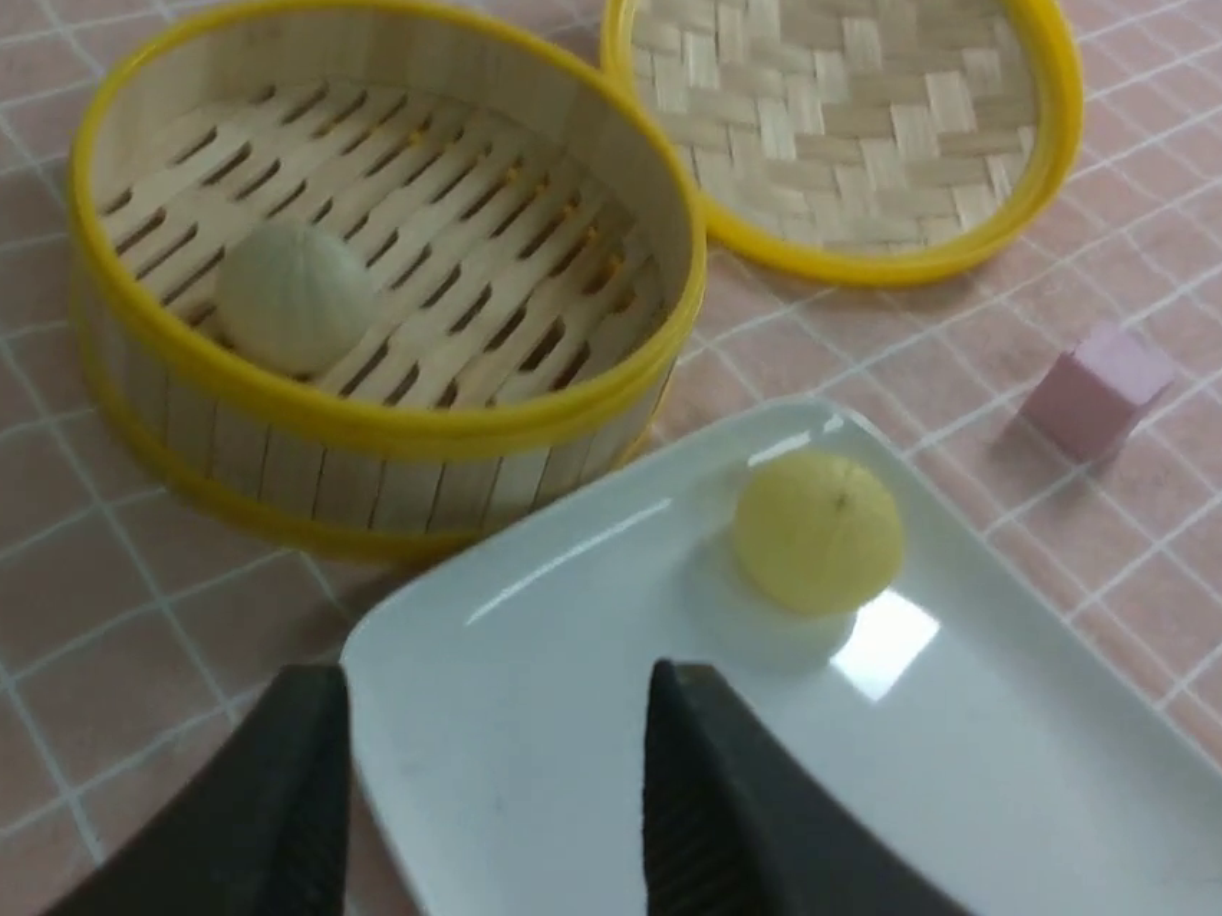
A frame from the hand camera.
Operator: If the right half of the photo were blacked out, could you still see the yellow bun?
Robot: No.
Operator: If the column index for the yellow bun were accidentally copied from the pink cube near (1100,389), would it be too small or too large, with columns numbered left to right?
Robot: Too large.
Operator: If this photo were turned upside down, which would then appear lower in it: the yellow bun or the pink cube near (1100,389)?
Robot: The pink cube.
